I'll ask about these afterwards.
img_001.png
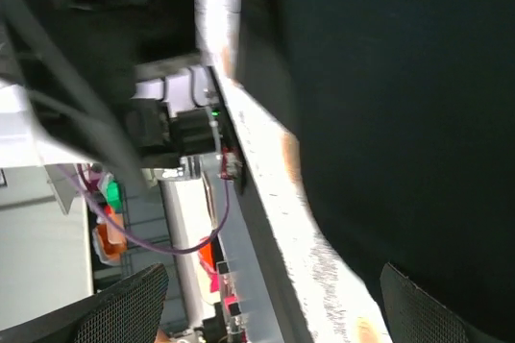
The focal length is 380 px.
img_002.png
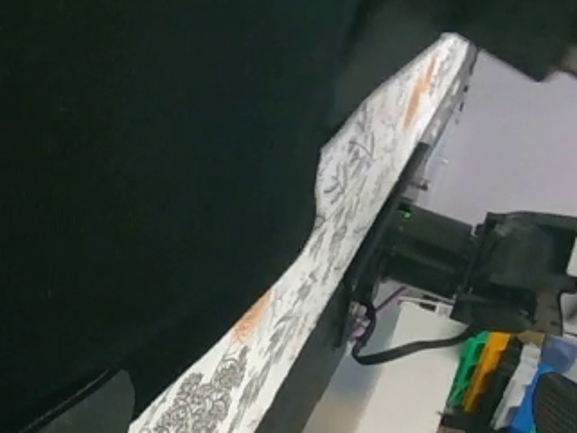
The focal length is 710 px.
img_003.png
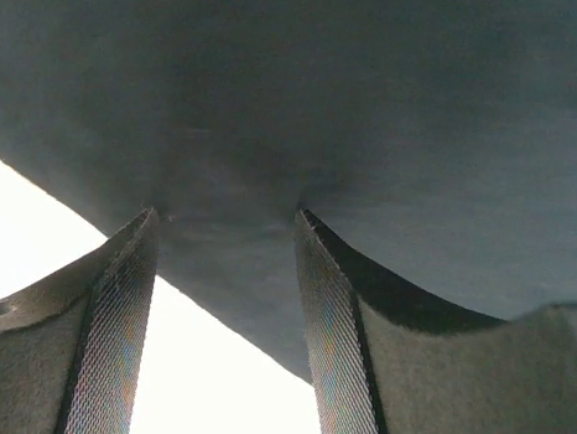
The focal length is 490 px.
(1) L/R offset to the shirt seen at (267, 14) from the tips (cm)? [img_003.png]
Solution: right: 1 centimeter
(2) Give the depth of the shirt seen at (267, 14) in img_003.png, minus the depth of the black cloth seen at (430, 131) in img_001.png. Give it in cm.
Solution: -2 centimeters
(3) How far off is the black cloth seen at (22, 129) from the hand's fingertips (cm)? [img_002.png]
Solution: ~8 centimeters
